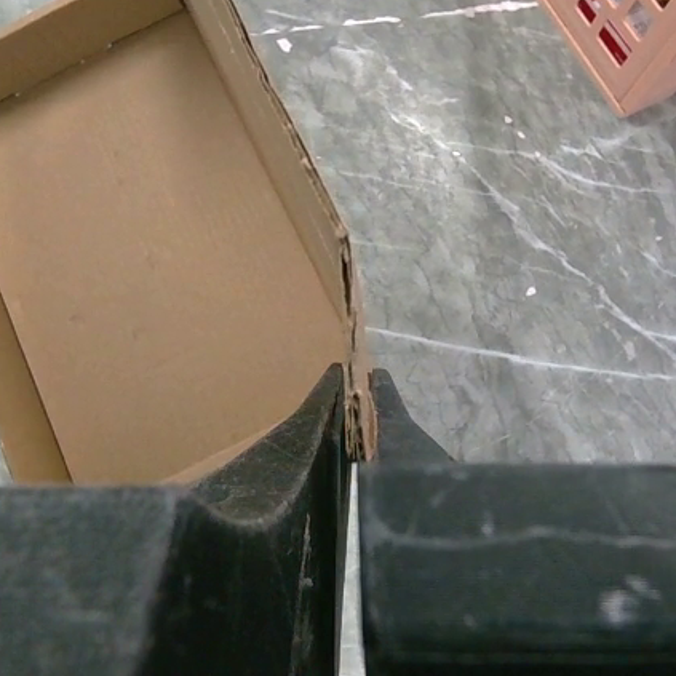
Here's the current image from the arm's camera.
fingers to the plain brown cardboard paper box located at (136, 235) forward along the tool axis: 0.115 m
end effector lateral offset to the plain brown cardboard paper box: left 0.106 m
